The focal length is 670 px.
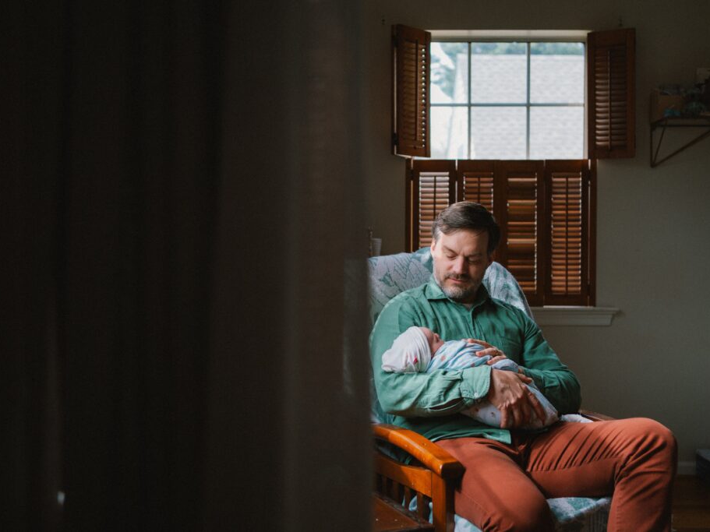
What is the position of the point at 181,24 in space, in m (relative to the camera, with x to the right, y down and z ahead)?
(-0.14, -0.20, 0.54)

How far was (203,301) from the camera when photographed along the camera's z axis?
1.80ft

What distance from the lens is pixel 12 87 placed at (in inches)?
20.7

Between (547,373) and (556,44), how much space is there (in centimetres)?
212

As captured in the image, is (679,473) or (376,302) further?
(679,473)

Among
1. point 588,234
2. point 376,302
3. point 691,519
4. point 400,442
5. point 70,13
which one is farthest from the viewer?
point 588,234

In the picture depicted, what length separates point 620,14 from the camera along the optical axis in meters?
3.31

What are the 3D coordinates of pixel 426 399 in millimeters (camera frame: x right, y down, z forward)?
(197, 368, 1830)

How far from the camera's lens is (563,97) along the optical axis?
349cm

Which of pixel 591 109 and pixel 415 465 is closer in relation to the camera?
pixel 415 465

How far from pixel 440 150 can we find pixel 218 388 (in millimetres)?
3094

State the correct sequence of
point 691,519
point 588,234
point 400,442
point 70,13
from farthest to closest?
point 588,234
point 691,519
point 400,442
point 70,13

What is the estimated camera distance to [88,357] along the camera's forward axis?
0.54 metres

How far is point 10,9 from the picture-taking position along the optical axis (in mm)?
526

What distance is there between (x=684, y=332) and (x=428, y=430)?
2071 mm

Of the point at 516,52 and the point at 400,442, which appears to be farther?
the point at 516,52

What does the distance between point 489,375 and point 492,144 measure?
196 centimetres

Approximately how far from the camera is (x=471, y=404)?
72.1 inches

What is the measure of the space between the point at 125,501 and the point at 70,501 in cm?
4

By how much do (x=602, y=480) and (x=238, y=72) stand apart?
163 cm

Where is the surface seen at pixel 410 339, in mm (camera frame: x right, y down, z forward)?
(161, 213, 1941)

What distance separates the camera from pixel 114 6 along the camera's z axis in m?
0.53

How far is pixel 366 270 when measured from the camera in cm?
55
